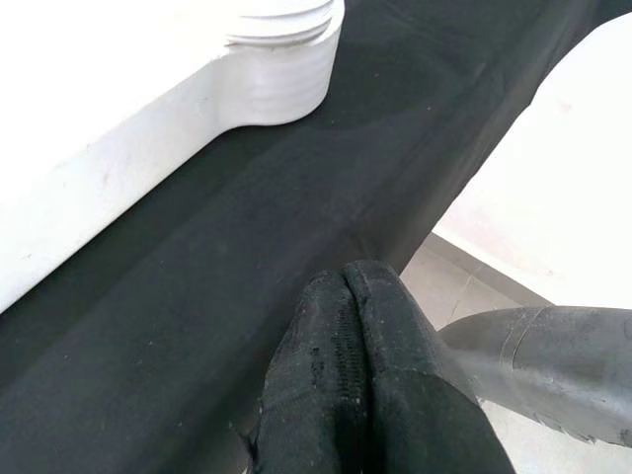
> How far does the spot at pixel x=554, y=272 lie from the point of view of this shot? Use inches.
approximately 29.7 inches
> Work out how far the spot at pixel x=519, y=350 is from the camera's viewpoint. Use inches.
approximately 14.0 inches
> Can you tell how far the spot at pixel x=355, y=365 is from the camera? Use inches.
approximately 2.4 inches
